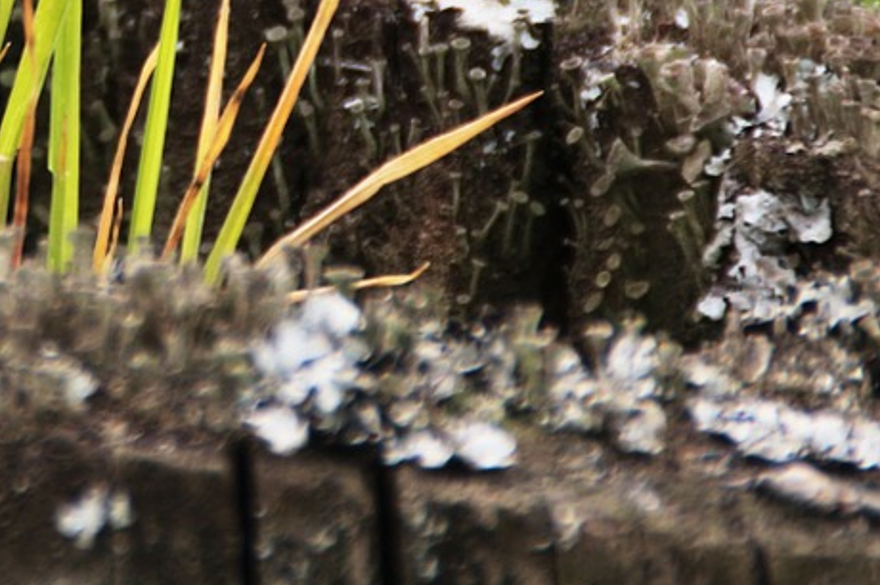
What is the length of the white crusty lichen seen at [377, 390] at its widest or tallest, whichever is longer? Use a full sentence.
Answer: Lengthwise, the white crusty lichen seen at [377, 390] comes in at around 1.7 cm.
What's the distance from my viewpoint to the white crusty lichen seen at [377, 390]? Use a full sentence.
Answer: From where the picture was taken, the white crusty lichen seen at [377, 390] is about 21.4 cm away.
